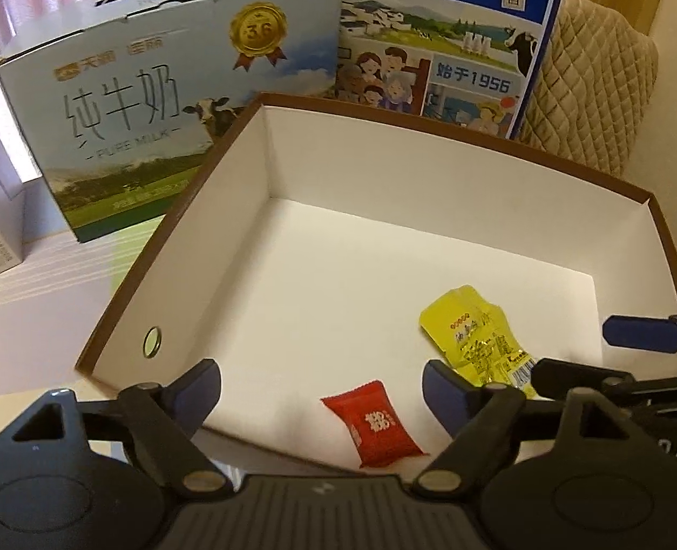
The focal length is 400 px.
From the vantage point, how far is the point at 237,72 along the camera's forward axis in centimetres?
28.5

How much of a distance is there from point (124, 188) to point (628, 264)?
450 mm

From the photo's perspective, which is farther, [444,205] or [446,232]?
[446,232]

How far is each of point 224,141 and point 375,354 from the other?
188 millimetres

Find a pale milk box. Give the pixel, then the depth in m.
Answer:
(173, 98), 0.276 m

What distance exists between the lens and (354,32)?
0.340m

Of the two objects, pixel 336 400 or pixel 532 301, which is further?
pixel 532 301

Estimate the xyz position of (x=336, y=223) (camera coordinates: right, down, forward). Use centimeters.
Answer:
(-0.2, -4.8, 36.8)

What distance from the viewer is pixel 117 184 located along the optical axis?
1.015 feet

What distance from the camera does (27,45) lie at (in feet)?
0.611

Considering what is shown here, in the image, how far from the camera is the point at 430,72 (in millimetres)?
357

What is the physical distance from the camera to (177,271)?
23.1 cm

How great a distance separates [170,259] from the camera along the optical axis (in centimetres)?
21.8

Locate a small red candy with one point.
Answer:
(380,430)

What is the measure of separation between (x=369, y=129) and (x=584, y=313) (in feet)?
0.841

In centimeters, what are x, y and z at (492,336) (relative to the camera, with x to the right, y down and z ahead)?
(11.6, 4.6, 28.4)

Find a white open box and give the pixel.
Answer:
(334,228)

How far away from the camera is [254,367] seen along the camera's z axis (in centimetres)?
28.2

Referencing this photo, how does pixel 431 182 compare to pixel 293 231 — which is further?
pixel 293 231

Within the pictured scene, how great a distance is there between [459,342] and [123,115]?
12.14 inches
